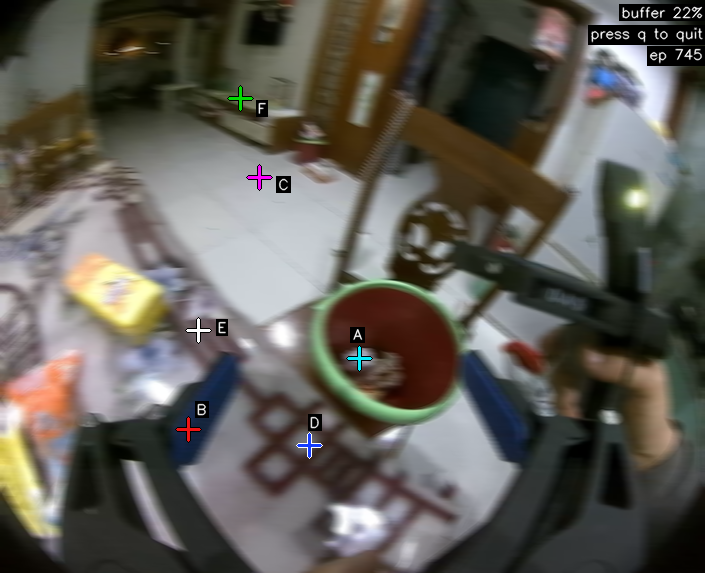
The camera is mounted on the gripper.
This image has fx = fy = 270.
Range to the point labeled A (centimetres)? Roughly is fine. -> About 51 cm
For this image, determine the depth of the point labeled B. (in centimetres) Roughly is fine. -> About 6 cm
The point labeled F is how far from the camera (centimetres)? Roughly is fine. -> About 237 cm
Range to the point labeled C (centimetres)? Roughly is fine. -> About 191 cm
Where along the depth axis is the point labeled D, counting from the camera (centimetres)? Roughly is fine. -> About 19 cm
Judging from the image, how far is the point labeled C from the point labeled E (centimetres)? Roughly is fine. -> About 195 cm
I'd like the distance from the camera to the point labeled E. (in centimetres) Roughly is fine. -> About 24 cm
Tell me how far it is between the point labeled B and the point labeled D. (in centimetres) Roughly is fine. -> About 16 cm
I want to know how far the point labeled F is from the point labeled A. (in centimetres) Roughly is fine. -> About 310 cm
